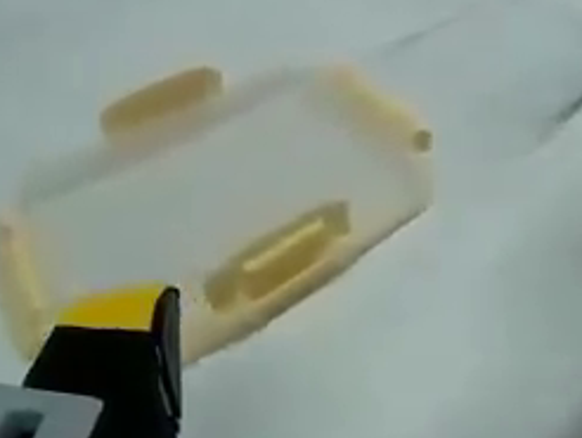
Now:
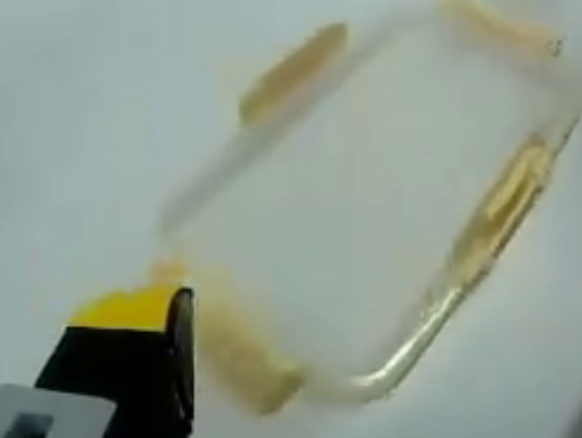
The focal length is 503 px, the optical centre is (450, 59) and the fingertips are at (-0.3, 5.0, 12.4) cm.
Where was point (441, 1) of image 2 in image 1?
[327, 69]
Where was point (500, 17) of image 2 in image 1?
[376, 97]
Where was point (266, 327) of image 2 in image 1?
[53, 301]
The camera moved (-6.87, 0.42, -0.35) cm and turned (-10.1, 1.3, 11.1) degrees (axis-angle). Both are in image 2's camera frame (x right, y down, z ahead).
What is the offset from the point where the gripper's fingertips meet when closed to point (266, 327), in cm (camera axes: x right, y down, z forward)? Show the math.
Same point in image 1: (53, 301)
Lens distortion: too large to triangulate
Depth ~ 14.8 cm
Right of the camera ~ -6.4 cm
Down from the camera ~ 9.3 cm
Offset = (right, down, depth) - fingertips = (-6.4, 9.3, 14.8) - (-0.3, 5.0, 12.4) = (-6.1, 4.3, 2.4) cm
Between the fingers? no
